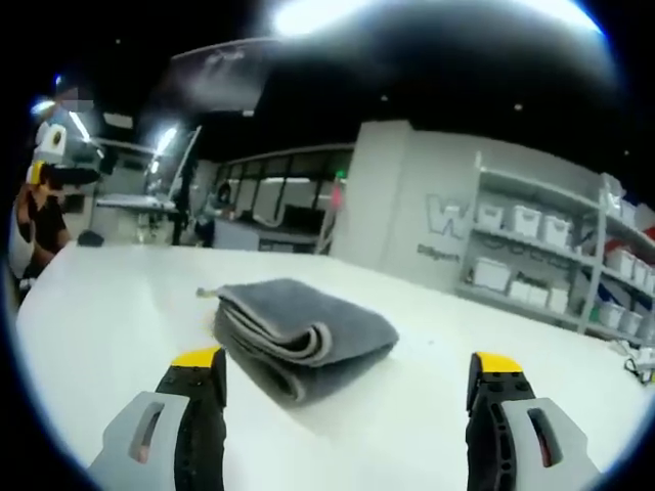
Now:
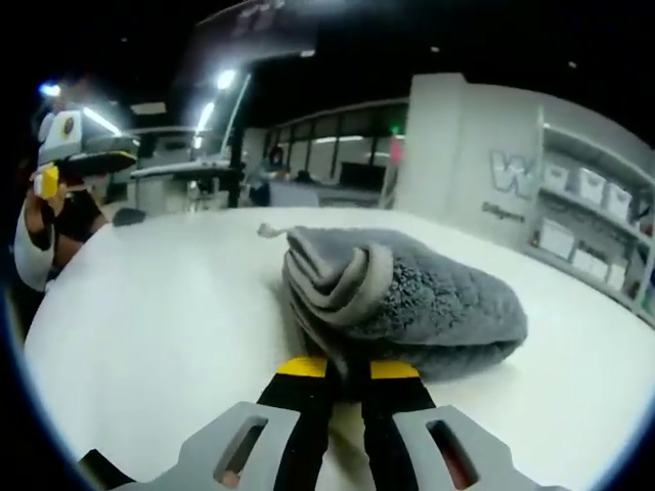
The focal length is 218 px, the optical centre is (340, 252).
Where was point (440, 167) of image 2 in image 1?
[378, 212]
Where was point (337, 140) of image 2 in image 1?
[284, 181]
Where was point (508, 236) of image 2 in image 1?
[442, 276]
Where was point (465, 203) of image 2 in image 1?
[400, 246]
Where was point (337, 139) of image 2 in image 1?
[284, 180]
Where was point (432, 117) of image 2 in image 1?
[375, 163]
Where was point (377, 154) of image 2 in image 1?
[320, 197]
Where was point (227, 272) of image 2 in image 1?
[165, 300]
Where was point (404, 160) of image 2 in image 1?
[343, 205]
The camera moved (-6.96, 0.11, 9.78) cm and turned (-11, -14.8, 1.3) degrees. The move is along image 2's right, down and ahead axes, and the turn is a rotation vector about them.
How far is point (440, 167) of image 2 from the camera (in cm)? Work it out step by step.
Same point in image 1: (378, 212)
Lens distortion: too large to triangulate
Depth by eye: about 234.3 cm
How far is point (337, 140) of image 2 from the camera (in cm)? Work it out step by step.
Same point in image 1: (284, 181)
Lens distortion: too large to triangulate
Depth by eye: about 396.6 cm
